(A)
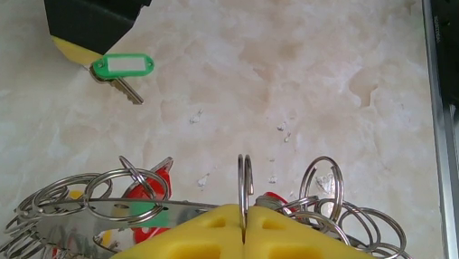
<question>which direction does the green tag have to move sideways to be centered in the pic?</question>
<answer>right</answer>
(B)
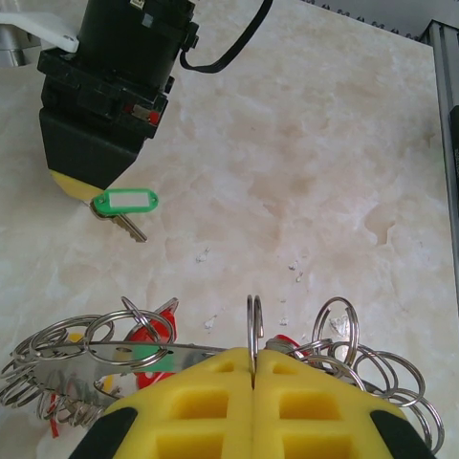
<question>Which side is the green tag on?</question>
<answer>left</answer>
